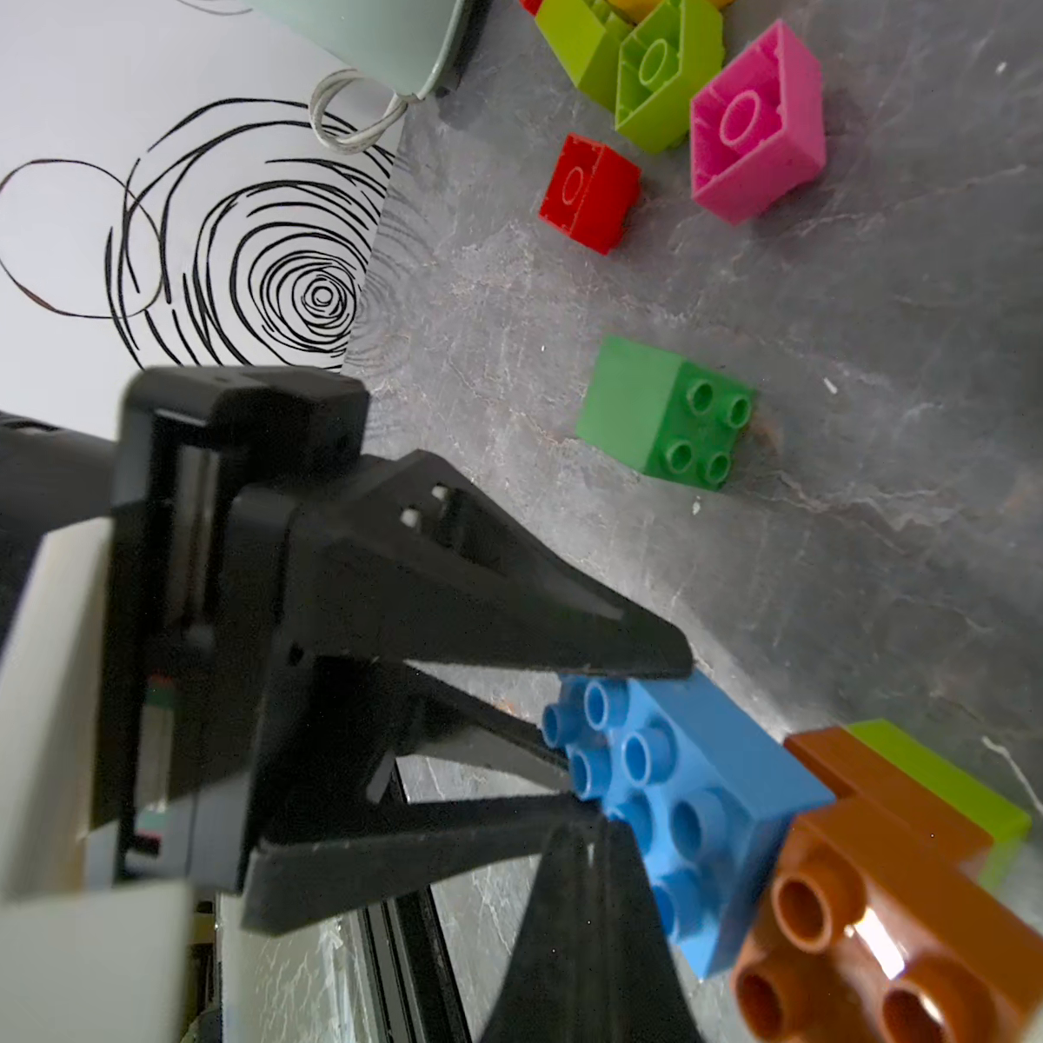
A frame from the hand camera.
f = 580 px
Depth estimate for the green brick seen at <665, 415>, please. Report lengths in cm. ~15.9 centimeters
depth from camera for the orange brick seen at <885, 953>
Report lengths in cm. ~7.8 centimeters
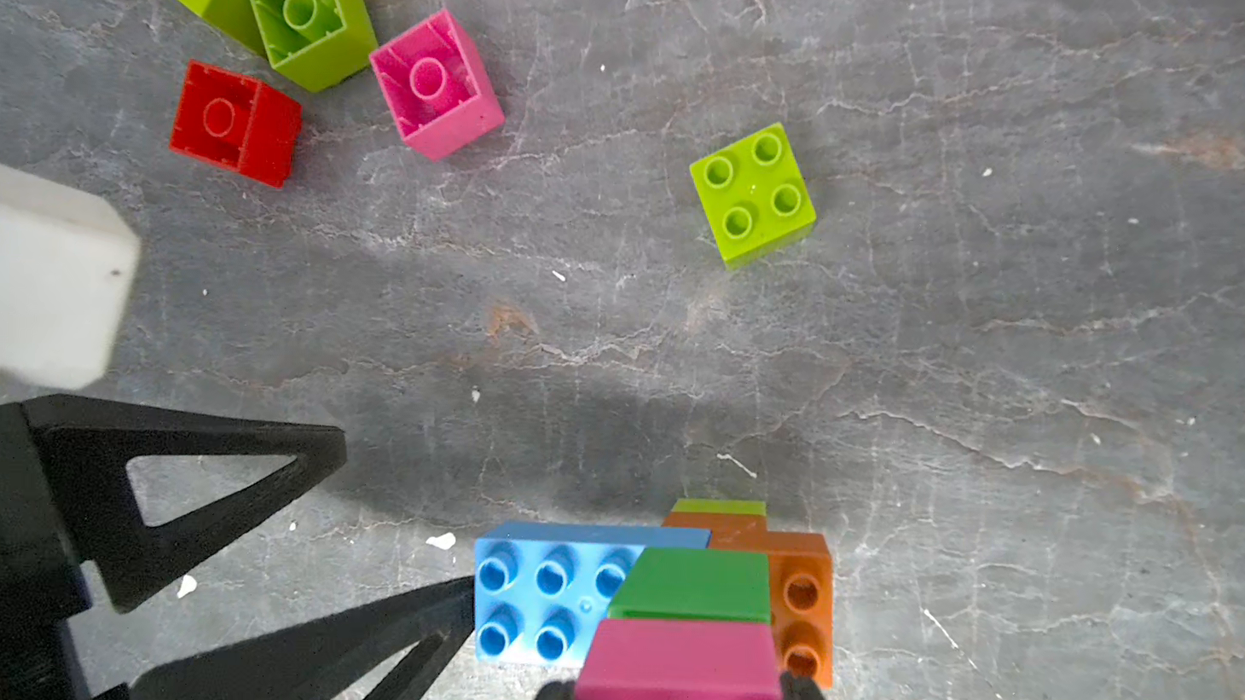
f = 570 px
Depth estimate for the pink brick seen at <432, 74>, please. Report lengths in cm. ~20.0 centimeters
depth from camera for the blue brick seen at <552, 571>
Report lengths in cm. ~15.3 centimeters
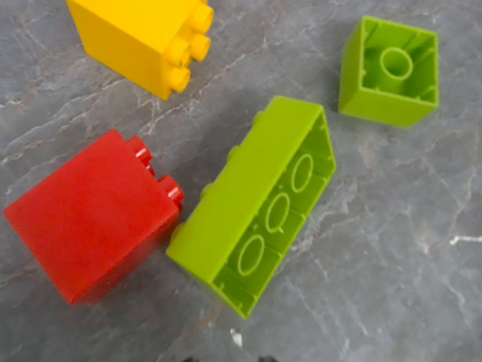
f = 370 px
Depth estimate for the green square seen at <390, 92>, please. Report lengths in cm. ~14.8 centimeters
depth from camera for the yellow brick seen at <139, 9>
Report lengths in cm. ~12.7 centimeters
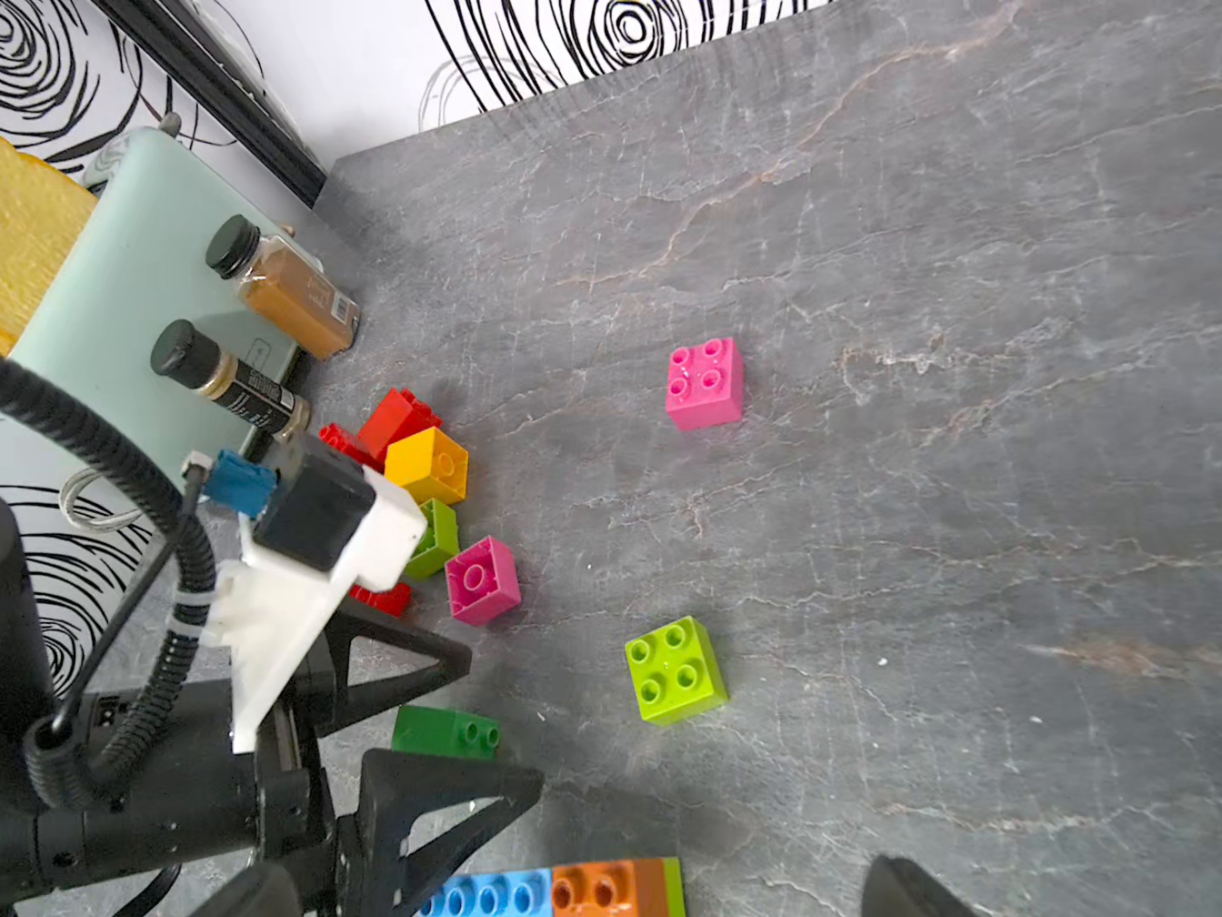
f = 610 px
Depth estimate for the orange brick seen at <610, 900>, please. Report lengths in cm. ~19.7 centimeters
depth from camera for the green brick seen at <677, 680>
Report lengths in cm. ~23.9 centimeters
